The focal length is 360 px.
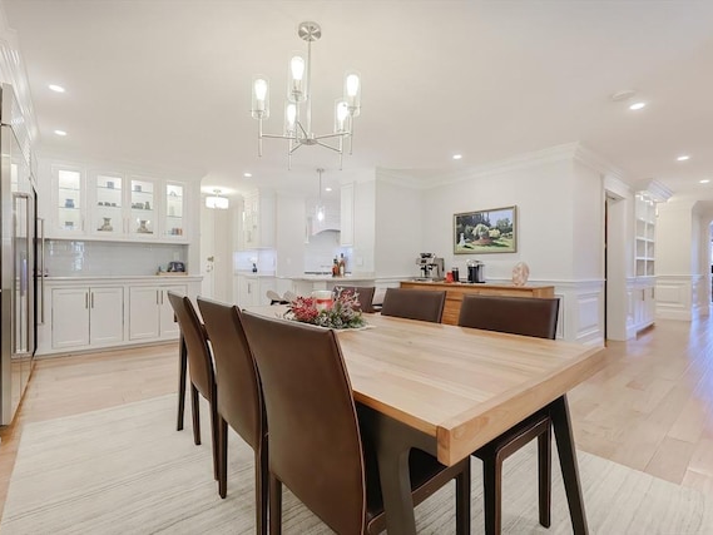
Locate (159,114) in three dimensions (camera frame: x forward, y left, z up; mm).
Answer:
(3204, 1793, 1389)

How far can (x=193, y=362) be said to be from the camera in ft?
6.57

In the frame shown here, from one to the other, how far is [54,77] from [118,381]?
2532mm

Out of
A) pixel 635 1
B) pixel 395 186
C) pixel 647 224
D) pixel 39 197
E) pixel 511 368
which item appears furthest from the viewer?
pixel 647 224

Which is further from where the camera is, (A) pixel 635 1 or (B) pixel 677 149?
(B) pixel 677 149

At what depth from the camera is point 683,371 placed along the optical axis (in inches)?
148

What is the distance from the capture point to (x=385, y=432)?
36.4 inches

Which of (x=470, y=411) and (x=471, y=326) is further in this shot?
(x=471, y=326)

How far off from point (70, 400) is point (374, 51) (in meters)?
3.43

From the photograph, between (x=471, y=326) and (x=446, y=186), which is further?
(x=446, y=186)

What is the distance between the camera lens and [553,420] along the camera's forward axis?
1476 mm

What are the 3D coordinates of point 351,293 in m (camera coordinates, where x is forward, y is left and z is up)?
(2.68, 0.04, -0.20)

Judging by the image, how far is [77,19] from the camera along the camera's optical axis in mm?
1956

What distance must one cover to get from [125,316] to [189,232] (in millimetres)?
1388

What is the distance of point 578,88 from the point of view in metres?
2.82

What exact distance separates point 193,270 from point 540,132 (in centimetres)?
466

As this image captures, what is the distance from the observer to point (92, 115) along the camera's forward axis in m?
3.20

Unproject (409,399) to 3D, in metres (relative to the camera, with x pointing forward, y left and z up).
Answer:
(0.93, -0.13, -0.34)

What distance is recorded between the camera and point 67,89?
271 cm

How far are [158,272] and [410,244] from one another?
12.3 feet

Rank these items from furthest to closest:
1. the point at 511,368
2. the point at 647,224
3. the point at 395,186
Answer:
1. the point at 647,224
2. the point at 395,186
3. the point at 511,368

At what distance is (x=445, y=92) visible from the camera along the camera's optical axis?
2.86 metres

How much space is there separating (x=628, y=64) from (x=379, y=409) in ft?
9.59
